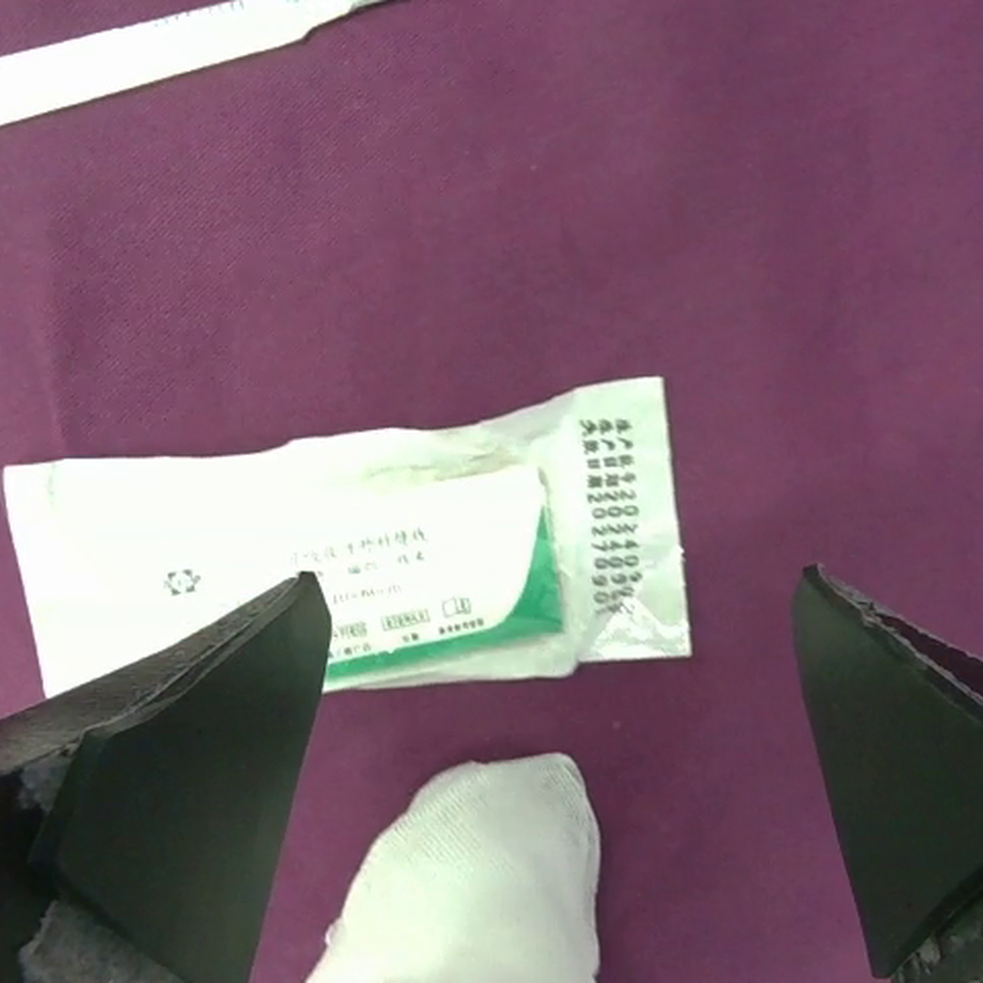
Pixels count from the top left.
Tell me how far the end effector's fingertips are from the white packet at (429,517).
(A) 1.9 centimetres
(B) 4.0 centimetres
(B)
